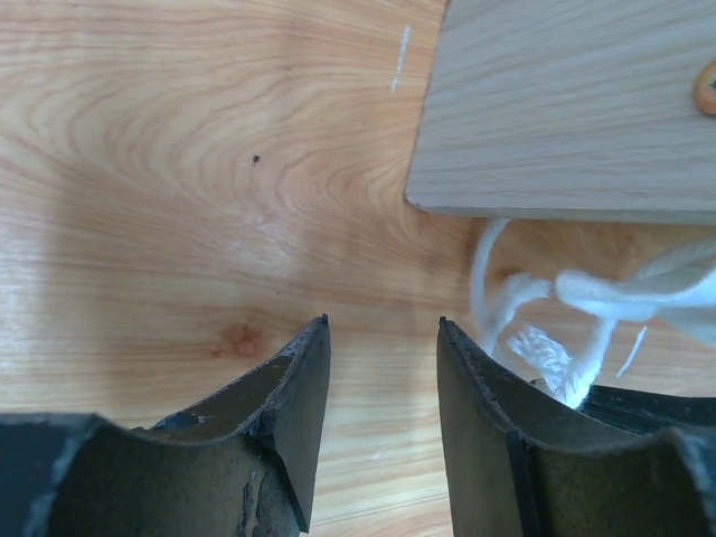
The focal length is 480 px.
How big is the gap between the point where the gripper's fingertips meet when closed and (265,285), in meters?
0.038

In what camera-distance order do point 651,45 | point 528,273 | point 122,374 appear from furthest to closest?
1. point 528,273
2. point 122,374
3. point 651,45

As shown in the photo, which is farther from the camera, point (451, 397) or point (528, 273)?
point (528, 273)

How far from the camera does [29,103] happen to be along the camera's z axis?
0.375 ft

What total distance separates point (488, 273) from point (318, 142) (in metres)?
0.085

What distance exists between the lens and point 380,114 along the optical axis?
6.24 inches

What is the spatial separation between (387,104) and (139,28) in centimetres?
7.4

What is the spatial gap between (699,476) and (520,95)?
0.377ft

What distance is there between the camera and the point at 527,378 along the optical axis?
0.208m

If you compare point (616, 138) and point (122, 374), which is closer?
point (616, 138)

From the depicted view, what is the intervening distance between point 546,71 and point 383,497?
0.497 ft

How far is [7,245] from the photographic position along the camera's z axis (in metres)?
0.115

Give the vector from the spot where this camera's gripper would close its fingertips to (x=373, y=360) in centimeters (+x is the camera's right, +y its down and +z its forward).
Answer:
(-0.3, 1.3, 1.9)

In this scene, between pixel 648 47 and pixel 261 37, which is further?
pixel 261 37

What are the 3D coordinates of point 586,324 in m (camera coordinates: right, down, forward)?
(0.110, 0.027, 0.224)

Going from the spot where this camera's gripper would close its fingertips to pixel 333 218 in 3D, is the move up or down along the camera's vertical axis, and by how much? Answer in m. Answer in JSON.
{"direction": "up", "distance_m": 0.035}

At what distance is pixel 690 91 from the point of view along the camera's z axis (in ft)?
0.289

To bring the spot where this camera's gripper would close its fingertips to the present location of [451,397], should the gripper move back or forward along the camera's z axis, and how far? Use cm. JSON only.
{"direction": "back", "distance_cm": 3.6}

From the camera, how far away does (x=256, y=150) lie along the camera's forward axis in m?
0.140

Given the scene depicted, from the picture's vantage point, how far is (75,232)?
0.121 m

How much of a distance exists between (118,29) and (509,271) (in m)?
0.153

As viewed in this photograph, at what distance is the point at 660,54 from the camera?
9.5cm

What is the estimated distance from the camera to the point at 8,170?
0.373 ft

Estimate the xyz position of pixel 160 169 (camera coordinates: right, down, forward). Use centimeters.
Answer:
(-5.1, -2.6, 12.9)

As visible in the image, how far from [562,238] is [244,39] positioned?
0.151 metres

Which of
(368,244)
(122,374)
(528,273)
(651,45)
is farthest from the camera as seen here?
(528,273)

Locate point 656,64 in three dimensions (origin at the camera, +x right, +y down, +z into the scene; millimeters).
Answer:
(61, -42, 95)
